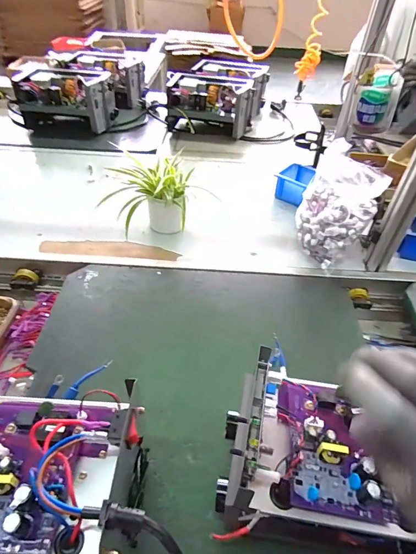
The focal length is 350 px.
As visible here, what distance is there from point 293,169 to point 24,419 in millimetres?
887

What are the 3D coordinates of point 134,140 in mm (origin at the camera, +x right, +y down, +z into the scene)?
(-288, -536, 1361)

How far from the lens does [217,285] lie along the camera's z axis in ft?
2.432

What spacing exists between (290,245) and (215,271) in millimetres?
199

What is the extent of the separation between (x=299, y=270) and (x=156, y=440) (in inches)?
18.26

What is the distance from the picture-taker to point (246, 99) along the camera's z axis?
1196mm

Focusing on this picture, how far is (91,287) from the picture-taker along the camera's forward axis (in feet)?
2.331

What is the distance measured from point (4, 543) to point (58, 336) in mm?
341

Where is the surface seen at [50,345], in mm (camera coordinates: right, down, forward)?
(-271, 118, 597)

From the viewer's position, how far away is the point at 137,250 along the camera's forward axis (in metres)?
0.803

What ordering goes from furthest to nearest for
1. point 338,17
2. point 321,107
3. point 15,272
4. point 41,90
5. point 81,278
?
point 321,107 > point 338,17 > point 41,90 > point 15,272 > point 81,278

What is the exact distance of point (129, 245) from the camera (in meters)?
0.811

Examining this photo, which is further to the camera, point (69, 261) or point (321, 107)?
point (321, 107)

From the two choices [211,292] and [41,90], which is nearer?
[211,292]

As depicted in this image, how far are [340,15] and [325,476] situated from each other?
1613 mm

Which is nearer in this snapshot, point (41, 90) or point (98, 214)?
point (98, 214)

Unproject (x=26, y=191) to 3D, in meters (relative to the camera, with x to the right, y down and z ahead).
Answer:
(-0.667, -0.314, 1.274)

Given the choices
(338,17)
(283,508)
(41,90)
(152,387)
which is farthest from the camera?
(338,17)

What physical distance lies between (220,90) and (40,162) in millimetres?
701

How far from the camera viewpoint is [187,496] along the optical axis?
1.500 feet

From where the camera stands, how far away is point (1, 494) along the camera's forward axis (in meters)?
0.325

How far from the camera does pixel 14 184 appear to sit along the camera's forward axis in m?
1.240

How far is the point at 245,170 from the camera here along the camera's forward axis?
45.58 inches
